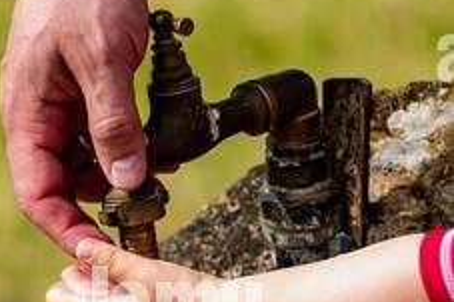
Input: In the real world, how wide is the brass tap at (293, 153)?
Output: 0.4 ft
Input: Tell me how long the metal bracket at (349, 147) is, end to end.
Output: 0.3 ft
Input: How far does the camera sit from the metal bracket at (349, 147)?
Output: 4.7 ft
Input: distance the brass tap at (293, 153) and the metal bracket at (349, 147)
Output: 0.1 ft
Input: Test: the metal bracket at (349, 147) width greater than 0.04 ft? Yes or no?
Output: Yes
Input: Can you tell how far the brass tap at (293, 153) is from the camera?
Output: 4.6 ft
